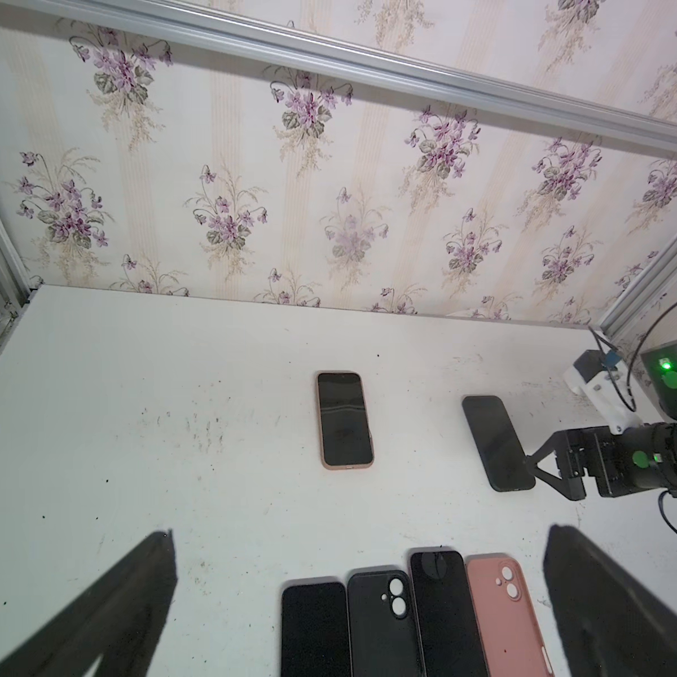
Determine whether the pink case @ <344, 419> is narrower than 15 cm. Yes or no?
Yes

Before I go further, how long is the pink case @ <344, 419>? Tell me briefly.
Best guess, 14.3 cm.

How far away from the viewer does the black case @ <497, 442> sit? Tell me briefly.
60.4 cm, roughly.

